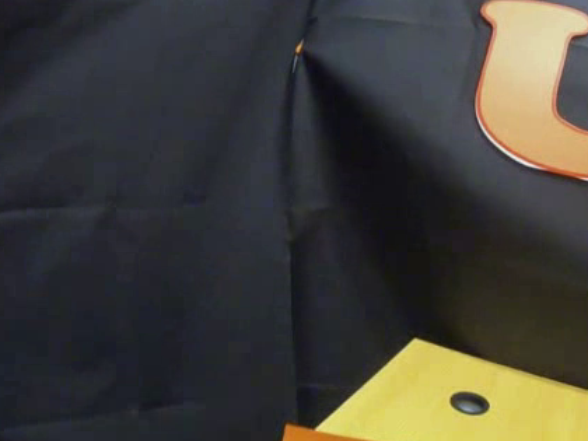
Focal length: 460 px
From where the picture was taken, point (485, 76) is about 54.9 cm away.
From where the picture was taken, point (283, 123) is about 65.9 cm away.
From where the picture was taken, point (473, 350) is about 63.9 cm away.
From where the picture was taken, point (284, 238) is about 69.3 cm away.
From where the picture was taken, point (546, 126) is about 50.4 cm away.
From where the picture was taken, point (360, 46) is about 61.7 cm away.
